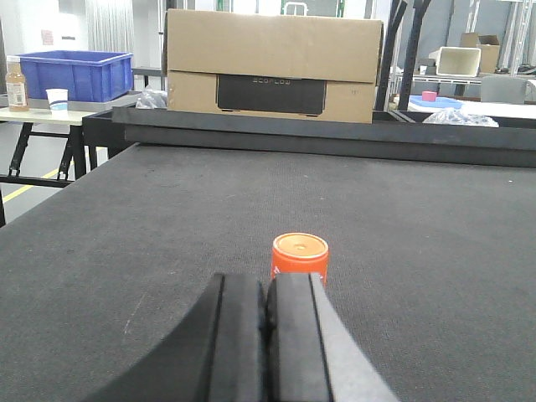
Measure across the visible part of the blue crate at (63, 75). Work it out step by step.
Actual span ≈ 43.3 cm
Endpoints: (24, 74), (132, 78)
Span in pixels = sqrt((132 - 24)^2 + (78 - 74)^2) = 108 px
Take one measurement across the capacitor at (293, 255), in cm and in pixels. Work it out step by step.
Actual span ≈ 4.5 cm
Endpoints: (272, 253), (328, 259)
Span in pixels = sqrt((328 - 272)^2 + (259 - 253)^2) = 56 px
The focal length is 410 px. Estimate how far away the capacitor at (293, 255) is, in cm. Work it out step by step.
Depth = focal length * actual span / span in pixels = 410 * 4.5 / 56 = 32.9 cm
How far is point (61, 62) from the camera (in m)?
1.391
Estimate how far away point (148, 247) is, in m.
0.483
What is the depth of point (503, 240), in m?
0.549
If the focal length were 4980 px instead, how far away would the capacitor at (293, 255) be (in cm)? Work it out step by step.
Depth = focal length * actual span / span in pixels = 4980 * 4.5 / 56 = 400.2 cm
